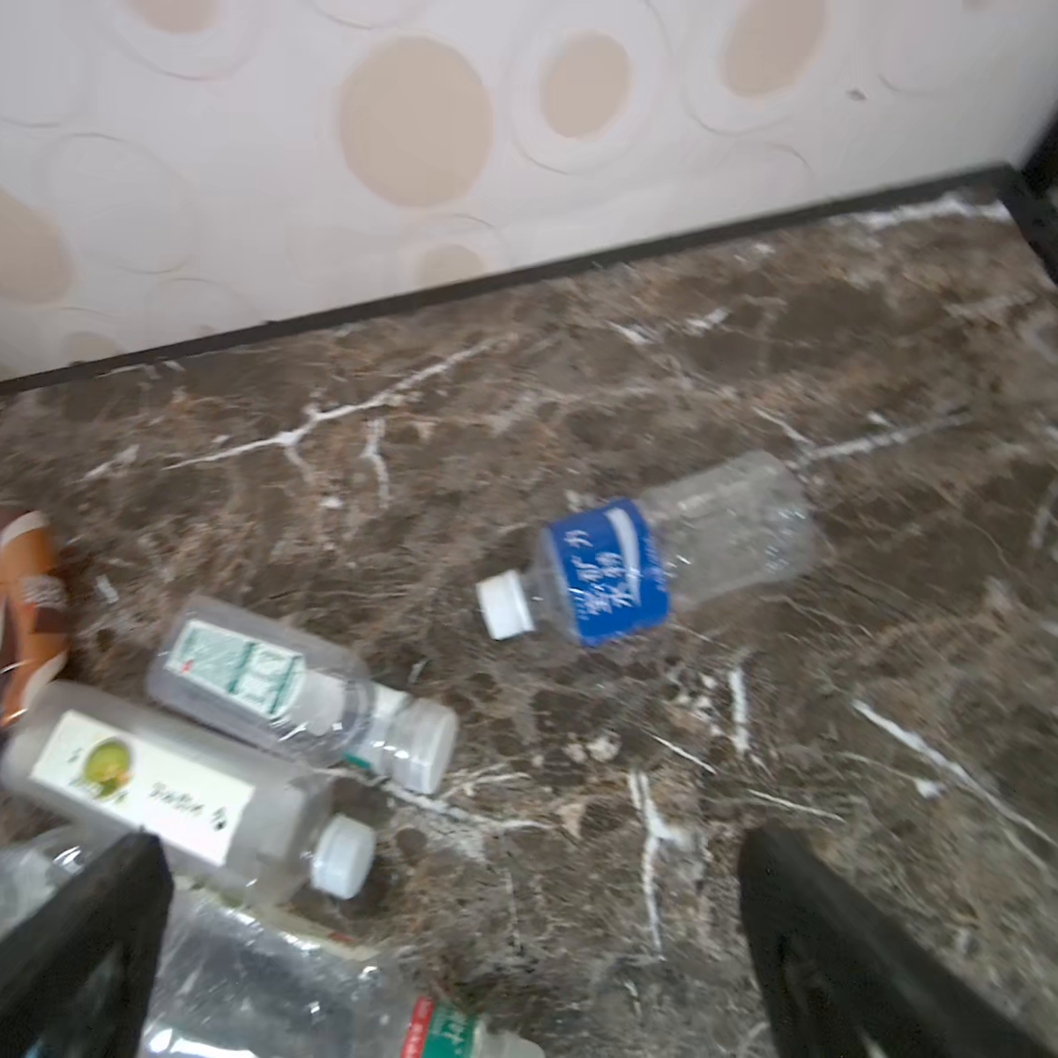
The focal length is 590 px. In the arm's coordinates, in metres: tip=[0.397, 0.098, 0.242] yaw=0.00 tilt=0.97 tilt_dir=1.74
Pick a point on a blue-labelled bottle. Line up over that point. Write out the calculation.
Blue-labelled bottle: pixel (615, 569)
Where the gripper would land: (557, 855)
Error right in the picture ~ 0.042 m
Error up in the picture ~ 0.112 m
Picture right, in the arm's axes = (cos(yaw), sin(yaw)) = (cos(0.00), sin(0.00)) = (1.000, 0.000)
Picture up, in the arm's axes = (-sin(yaw), cos(yaw)) = (0.000, 1.000)
Move = error right * picture right + error up * picture up = 0.042 * (1.000, 0.000) + 0.112 * (0.000, 1.000) = (0.042, 0.112) m
Goal = tip + move = (0.397, 0.098) + (0.042, 0.112) = (0.439, 0.210) m
Length of the move = sqrt(0.042**2 + 0.112**2) = 0.120 m
Lined up before moving (within 0.02 m)? 0.120 >= 0.02, so no
